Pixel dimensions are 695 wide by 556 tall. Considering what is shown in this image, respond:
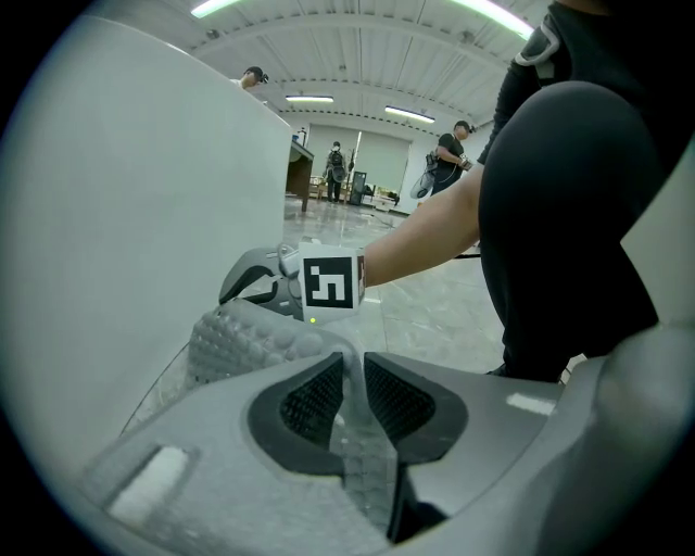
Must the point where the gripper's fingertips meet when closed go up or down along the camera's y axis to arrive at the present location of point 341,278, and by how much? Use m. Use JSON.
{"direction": "up", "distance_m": 0.050}

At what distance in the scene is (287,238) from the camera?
1.016 metres

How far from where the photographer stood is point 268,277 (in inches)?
23.04

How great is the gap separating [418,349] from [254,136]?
767 millimetres

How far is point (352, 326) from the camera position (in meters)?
0.453

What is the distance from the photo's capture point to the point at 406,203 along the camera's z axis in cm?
511.4

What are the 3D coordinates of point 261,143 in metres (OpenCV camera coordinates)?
(-0.274, -0.408, 0.390)

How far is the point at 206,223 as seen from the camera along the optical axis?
0.296 m

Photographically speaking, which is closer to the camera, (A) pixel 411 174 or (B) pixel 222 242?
(B) pixel 222 242

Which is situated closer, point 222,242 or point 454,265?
point 222,242

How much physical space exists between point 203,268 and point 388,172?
5.825 m

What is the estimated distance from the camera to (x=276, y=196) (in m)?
0.604

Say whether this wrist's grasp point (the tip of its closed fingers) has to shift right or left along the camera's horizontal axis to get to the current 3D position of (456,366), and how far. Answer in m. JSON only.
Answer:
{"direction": "right", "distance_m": 0.284}

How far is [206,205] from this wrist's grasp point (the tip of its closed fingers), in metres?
0.425

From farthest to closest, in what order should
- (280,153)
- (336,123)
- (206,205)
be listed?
(336,123), (280,153), (206,205)

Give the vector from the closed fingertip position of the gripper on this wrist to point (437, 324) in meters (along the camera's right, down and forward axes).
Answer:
(0.297, 0.119, 0.407)

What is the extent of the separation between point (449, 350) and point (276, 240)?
794 millimetres

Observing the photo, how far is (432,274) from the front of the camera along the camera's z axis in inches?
36.11

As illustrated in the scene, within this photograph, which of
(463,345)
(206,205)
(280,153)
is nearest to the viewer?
(206,205)

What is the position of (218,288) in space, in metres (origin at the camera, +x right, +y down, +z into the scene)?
(-0.362, 0.038, 0.382)

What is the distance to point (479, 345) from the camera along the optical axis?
0.438 m

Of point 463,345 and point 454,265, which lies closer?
point 463,345

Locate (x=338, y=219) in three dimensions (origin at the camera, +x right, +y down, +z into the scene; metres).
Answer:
(-0.139, -0.680, 1.959)

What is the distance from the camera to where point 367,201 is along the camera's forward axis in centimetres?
519.4

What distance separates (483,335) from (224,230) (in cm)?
90.9

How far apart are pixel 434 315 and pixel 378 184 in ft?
17.978
